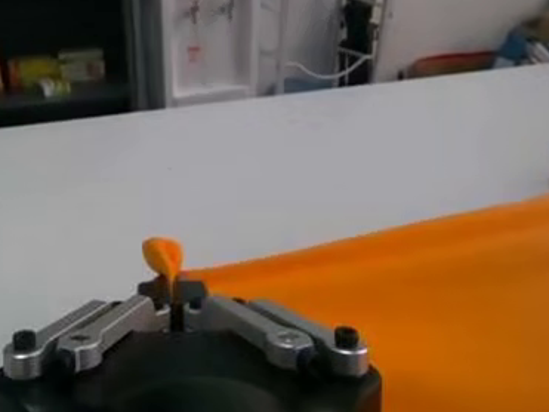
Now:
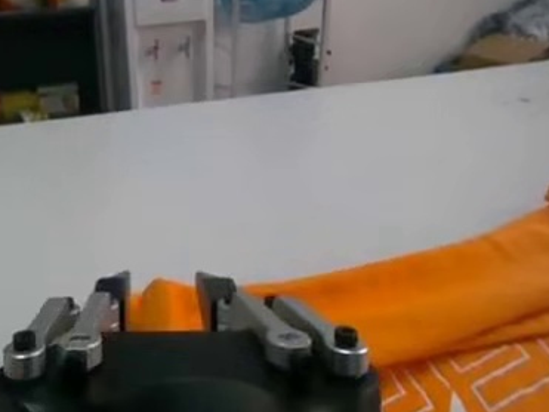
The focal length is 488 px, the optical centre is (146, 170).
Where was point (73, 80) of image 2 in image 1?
[98, 46]
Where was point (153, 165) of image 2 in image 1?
[236, 208]
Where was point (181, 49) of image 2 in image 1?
[223, 11]
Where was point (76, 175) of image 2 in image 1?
[119, 225]
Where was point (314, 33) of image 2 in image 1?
out of view
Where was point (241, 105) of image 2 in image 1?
[342, 101]
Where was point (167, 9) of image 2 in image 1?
out of view
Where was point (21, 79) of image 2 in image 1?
[40, 43]
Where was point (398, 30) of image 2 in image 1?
out of view
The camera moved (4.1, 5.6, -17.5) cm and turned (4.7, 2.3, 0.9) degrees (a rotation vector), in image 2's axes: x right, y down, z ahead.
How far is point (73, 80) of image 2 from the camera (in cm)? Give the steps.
In image 1: (98, 46)
Lens distortion: small
Without the rotation = (98, 46) rotated by (-4.7, -2.3, -0.9) degrees = (78, 88)
Parallax in y = 88 - 80 = 8 px, too small to triangulate
Depth: about 188.1 cm
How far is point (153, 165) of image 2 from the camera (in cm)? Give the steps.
In image 1: (236, 208)
Lens distortion: small
Without the rotation = (236, 208) rotated by (-4.7, -2.3, -0.9) degrees = (218, 247)
Parallax in y = 247 - 165 = 82 px
Pixels from centre = 247 - 170 = 77 px
Depth = (focal length * move down - pixels from centre * move ahead) / parallax = (488 * 5.6 - 77 * (-17.5)) / 82 = (2732.8 - (-1347.5)) / 82 = 4080.3 / 82 = 49.8 cm
